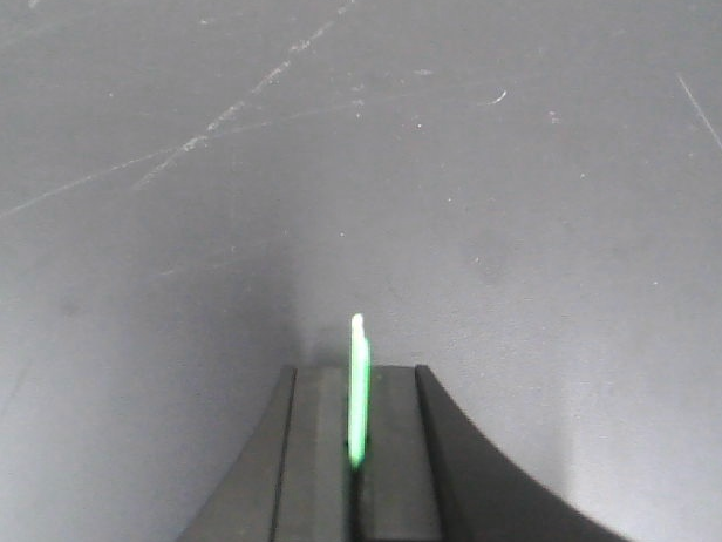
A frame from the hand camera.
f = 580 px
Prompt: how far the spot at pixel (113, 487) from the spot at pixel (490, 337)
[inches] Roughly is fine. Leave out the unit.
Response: 4

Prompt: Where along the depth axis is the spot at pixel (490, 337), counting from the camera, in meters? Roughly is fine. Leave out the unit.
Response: 0.17

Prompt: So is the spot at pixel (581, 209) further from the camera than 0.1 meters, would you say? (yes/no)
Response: yes

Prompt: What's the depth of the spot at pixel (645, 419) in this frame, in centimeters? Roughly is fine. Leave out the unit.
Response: 17

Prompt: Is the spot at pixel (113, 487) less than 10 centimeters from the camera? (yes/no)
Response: no

